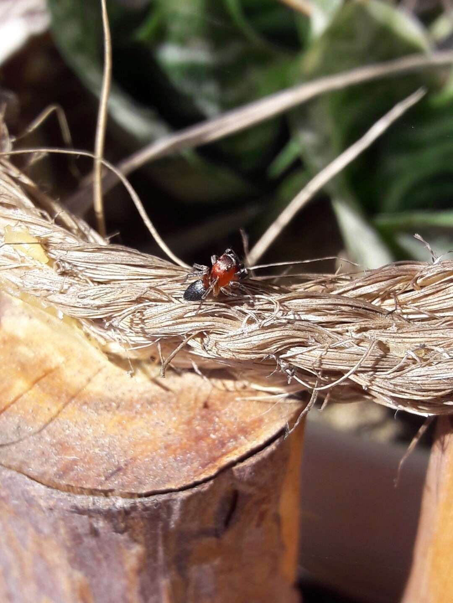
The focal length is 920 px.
[INFO] length of the dry grass stem at [331, 173]: 2.1 cm
[INFO] the dry grass stem at [331, 173] depth (from camera): 7.9 cm
[INFO] the dry grass stem at [331, 173] width: 0.1 cm
